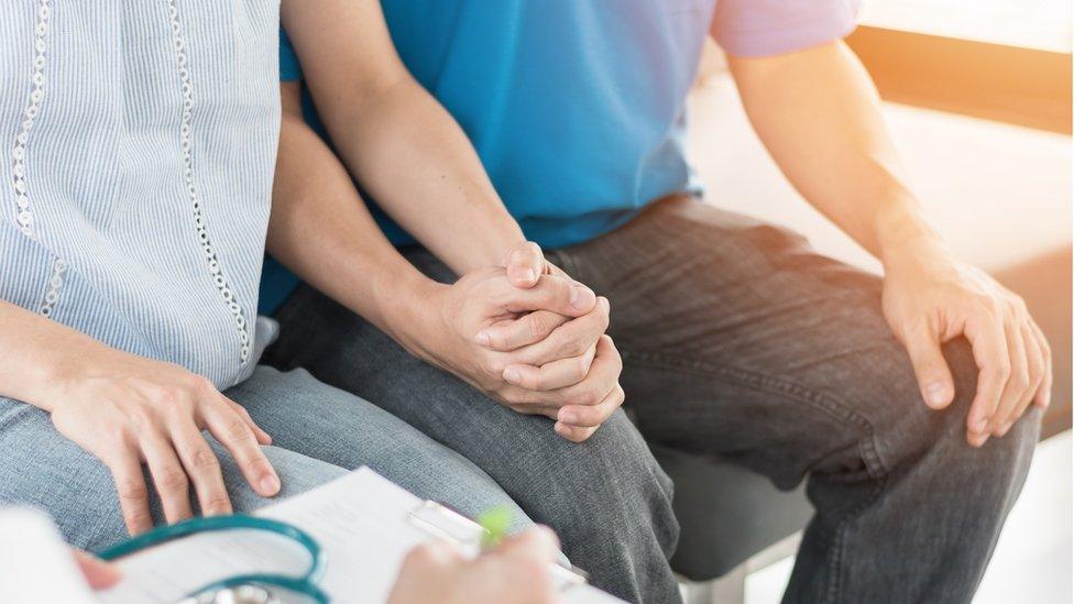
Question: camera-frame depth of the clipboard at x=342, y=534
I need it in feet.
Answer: 3.6 ft.

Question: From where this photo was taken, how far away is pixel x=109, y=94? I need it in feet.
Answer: 4.4 ft.

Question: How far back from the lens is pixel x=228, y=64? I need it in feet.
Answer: 4.6 ft.

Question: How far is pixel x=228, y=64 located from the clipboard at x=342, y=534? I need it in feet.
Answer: 1.4 ft.

